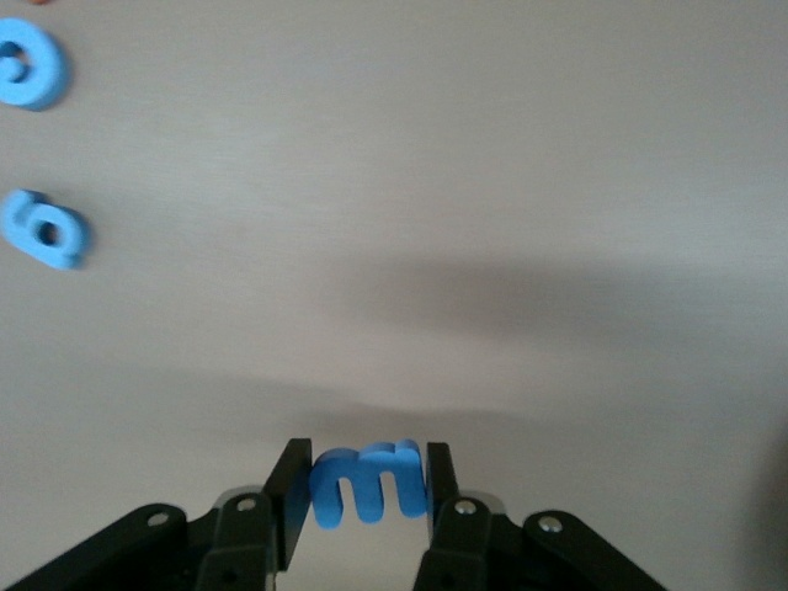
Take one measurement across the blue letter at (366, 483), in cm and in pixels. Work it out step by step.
Physical span: about 2.5 cm
Endpoints: (362, 448), (372, 523)
Span in the image = sqrt((372 - 362)^2 + (523 - 448)^2) = 76 px
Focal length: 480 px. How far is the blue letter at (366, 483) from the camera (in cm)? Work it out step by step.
Distance from the camera = focal length * physical span / span in the image = 480 * 2.5 / 76 = 15.8 cm
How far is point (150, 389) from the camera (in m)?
0.228
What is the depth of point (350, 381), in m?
0.227
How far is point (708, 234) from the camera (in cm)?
21.6
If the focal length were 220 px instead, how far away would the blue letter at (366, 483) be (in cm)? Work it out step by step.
Distance from the camera = focal length * physical span / span in the image = 220 * 2.5 / 76 = 7.2 cm
